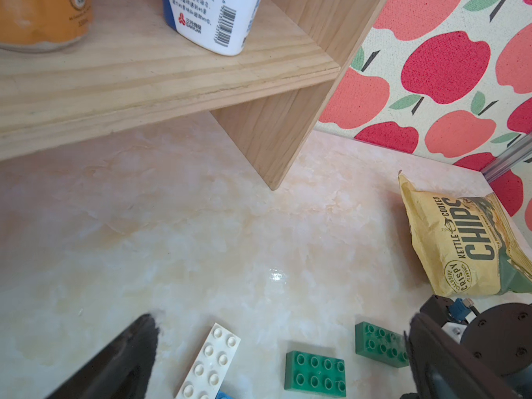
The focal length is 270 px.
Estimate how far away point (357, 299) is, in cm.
37.3
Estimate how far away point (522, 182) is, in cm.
71.2
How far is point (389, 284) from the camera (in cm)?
40.9
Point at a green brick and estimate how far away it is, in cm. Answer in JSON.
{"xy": [314, 373], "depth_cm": 28.0}
